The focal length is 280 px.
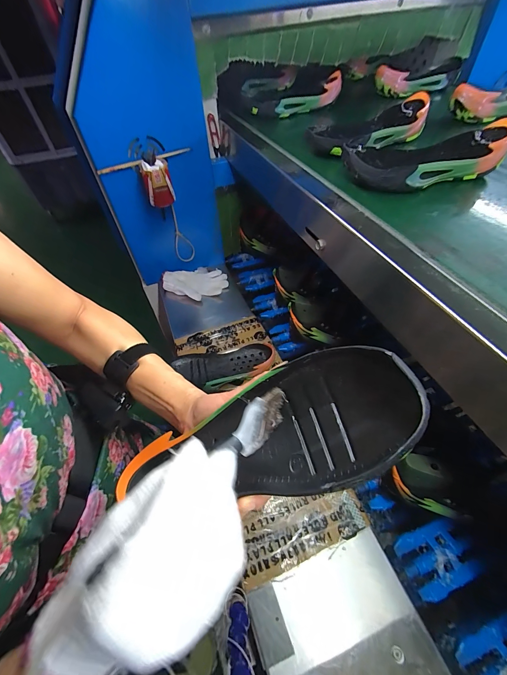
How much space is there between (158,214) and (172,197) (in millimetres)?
100

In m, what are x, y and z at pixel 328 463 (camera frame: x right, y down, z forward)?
(0.051, 0.088, 0.189)

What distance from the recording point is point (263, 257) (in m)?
1.038

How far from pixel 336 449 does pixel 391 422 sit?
0.043 meters

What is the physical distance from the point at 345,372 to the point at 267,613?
446 millimetres

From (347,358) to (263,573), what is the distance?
43.6cm

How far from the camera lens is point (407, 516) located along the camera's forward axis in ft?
2.173

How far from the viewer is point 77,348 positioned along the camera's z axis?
347 millimetres

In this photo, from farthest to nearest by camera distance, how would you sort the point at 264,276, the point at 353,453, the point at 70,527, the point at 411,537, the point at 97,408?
the point at 264,276 → the point at 411,537 → the point at 97,408 → the point at 70,527 → the point at 353,453

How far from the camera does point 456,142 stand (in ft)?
1.641

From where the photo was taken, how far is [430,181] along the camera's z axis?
0.452 meters

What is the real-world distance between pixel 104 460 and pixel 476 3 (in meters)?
1.261

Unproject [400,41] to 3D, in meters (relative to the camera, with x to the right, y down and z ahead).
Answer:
(0.375, -0.752, 0.792)

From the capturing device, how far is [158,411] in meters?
0.320

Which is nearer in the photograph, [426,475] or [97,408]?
[97,408]

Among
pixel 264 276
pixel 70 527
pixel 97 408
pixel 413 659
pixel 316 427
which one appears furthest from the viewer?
pixel 264 276

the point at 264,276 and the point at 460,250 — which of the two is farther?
the point at 264,276

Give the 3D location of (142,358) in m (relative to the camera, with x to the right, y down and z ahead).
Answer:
(-0.133, 0.027, 0.330)

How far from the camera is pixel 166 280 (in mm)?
885

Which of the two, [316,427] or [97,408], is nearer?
[316,427]

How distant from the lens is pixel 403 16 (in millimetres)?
754

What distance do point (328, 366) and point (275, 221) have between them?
2.711ft

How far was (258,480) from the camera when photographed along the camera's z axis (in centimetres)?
20.7
